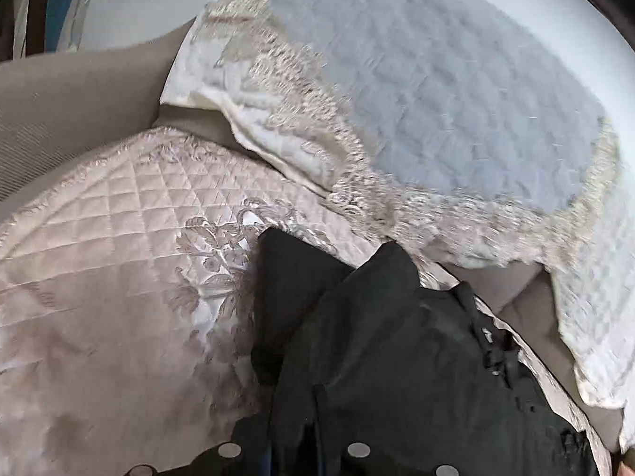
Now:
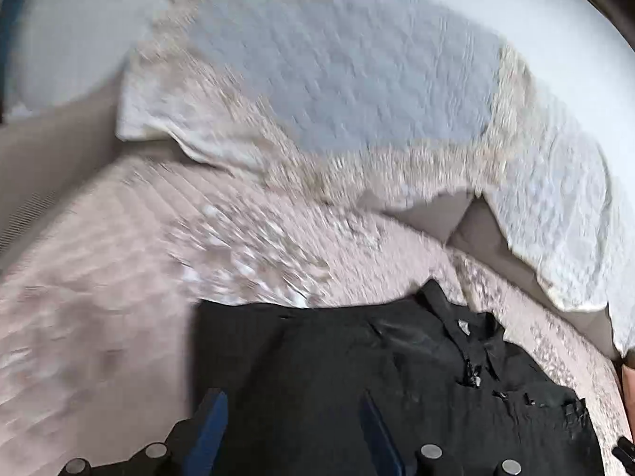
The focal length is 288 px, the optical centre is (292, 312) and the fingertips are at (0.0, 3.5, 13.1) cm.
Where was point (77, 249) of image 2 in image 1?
[62, 235]
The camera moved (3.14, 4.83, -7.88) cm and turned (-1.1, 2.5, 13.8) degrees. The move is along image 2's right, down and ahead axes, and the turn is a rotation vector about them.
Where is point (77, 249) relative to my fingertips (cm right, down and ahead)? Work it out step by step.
In image 1: (62, 235)
Lens distortion: noticeable, but triangulation still works here
Without the rotation = (62, 235) rotated by (1.1, -2.5, -13.8) degrees = (27, 287)
Shift in x = 27 - 77 = -50 px
Pixels from centre = 27 - 292 = -265 px
Depth = (focal length * move right - pixels from centre * move ahead) / shift = (288 * 3.14 - (-265) * (-7.88)) / (-50) = (904.32 - 2088.2) / (-50) = -1183.88 / (-50) = 23.7 cm
Right of the camera ≈ -22.9 cm
Down from the camera ≈ -6.8 cm
From the fingertips = (right, down, depth) - fingertips = (-22.9, -6.8, 23.7) - (0.0, 3.5, 13.1) = (-22.9, -10.3, 10.6) cm
Between the fingers? no
